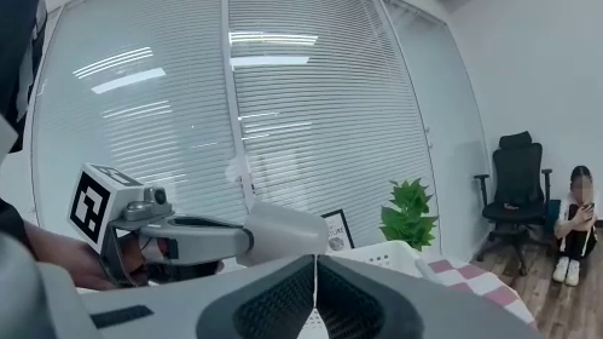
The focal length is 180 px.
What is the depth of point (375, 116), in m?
0.930
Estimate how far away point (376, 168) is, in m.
0.905
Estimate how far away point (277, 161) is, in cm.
72.2
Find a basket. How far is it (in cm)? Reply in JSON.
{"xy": [376, 257], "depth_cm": 35.4}
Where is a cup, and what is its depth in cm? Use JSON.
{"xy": [288, 230], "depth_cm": 17.2}
